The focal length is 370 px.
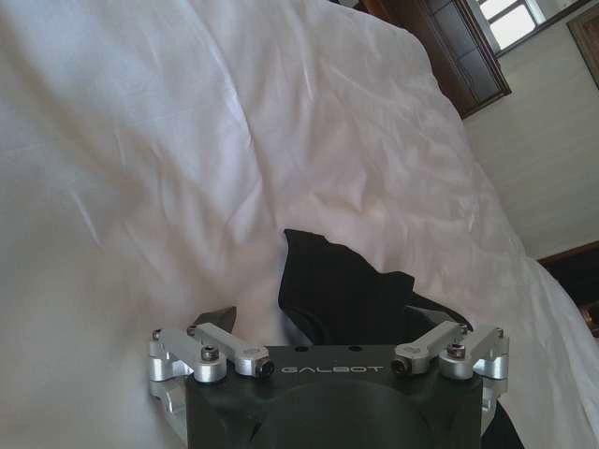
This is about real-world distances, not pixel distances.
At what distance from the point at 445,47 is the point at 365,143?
2.721 m

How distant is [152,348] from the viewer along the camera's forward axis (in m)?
0.147

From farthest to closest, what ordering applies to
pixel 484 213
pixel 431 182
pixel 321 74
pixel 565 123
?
pixel 565 123 → pixel 484 213 → pixel 431 182 → pixel 321 74

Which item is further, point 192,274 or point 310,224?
point 310,224

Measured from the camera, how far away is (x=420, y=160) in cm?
61.5

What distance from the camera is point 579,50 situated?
273.2cm

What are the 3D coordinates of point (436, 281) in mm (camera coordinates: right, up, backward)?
(161, -61, -437)

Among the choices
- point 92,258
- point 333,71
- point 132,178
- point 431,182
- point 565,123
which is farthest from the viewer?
point 565,123

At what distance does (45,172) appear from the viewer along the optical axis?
0.137m

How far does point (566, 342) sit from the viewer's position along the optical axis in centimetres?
119.3

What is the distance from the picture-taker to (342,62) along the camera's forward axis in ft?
1.575

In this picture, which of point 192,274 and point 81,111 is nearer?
point 81,111

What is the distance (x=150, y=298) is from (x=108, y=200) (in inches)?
1.89

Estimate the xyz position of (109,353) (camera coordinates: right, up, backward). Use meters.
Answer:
(-0.075, -0.049, -0.144)

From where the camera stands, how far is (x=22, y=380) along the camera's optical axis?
11.6 cm

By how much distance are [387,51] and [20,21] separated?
0.765m

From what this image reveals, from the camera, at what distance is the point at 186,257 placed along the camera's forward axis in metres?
0.194

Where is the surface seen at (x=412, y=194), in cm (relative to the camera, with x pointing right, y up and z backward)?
(15.5, 5.0, -51.5)

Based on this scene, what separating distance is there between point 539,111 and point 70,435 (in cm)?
364.9

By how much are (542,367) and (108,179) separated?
2.917 ft

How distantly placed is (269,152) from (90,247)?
0.141m

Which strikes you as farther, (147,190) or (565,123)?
(565,123)

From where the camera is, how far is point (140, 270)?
17.0 centimetres
